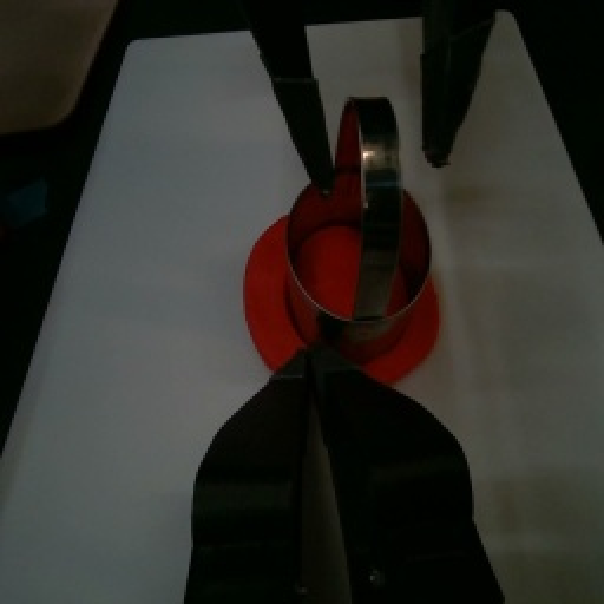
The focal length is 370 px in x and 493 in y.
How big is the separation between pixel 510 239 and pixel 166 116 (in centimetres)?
20.3

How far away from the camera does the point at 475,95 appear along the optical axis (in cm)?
22.0

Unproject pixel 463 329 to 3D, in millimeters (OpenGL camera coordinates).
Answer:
(72, -9, -163)

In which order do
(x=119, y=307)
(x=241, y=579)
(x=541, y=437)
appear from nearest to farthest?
(x=241, y=579) → (x=541, y=437) → (x=119, y=307)

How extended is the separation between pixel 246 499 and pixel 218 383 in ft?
0.30

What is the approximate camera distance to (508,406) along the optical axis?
14.9 cm

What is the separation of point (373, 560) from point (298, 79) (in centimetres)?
10.8

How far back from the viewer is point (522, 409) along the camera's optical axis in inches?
5.82

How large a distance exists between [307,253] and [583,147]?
166 mm

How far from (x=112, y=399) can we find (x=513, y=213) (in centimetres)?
20.2

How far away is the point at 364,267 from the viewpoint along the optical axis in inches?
4.40

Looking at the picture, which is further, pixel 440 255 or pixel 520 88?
pixel 520 88

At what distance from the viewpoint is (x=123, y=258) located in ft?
0.62

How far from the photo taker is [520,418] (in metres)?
0.15

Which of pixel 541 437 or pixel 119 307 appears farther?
pixel 119 307

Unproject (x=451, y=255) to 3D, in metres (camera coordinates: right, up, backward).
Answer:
(0.073, 0.017, -0.178)

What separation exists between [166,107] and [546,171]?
22.2 cm

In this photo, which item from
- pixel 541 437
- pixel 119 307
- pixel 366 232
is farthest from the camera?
pixel 119 307

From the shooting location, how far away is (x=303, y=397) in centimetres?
10.4

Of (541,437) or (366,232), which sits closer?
(366,232)

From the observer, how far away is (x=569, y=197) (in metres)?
0.19

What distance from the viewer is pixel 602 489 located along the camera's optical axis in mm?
135

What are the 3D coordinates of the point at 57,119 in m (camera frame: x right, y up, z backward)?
(-0.149, 0.084, -0.223)
